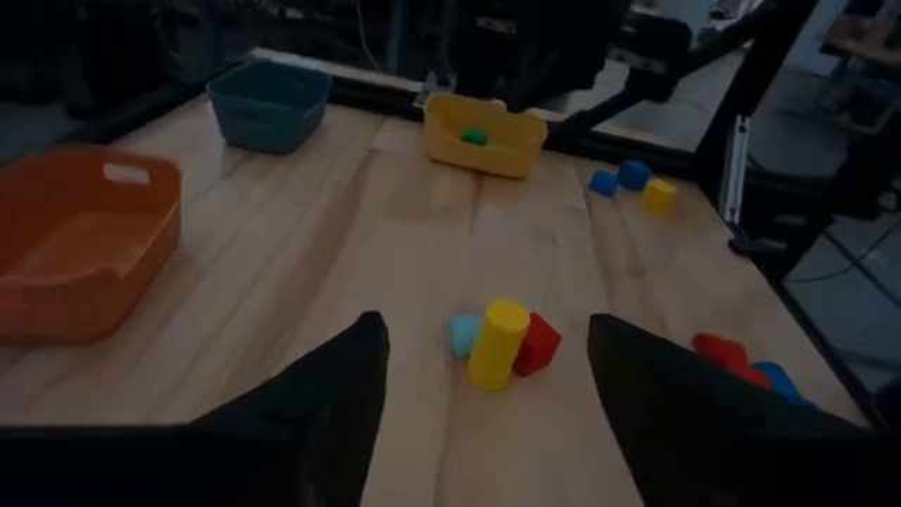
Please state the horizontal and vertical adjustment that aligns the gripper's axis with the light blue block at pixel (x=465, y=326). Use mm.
3 mm to the left, 102 mm down.
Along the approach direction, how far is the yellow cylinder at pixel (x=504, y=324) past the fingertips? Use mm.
150 mm.
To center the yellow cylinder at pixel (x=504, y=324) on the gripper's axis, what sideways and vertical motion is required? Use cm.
2.0 cm to the right, 7.7 cm down.
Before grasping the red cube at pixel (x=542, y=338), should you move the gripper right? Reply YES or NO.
YES.
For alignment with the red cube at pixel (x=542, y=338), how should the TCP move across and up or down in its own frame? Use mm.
51 mm to the right, 105 mm down.
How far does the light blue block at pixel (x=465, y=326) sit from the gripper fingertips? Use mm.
221 mm.
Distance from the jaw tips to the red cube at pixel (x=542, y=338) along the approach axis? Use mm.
182 mm.
